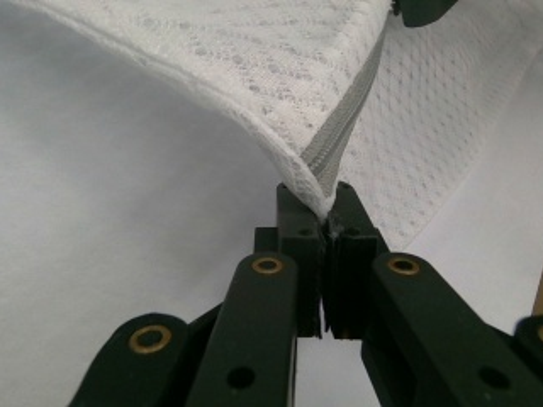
A straight line from the surface at <2, 311> to the surface at <206, 379> would be 7.6 cm long.
The depth of the surface at <83, 255> is 10.5 cm.
Ranking the surface at <46, 346> and the surface at <379, 180> by depth, the farther comes out as the surface at <379, 180>.
Along the camera's viewing axis, the surface at <365, 233> is 7.9 cm out.
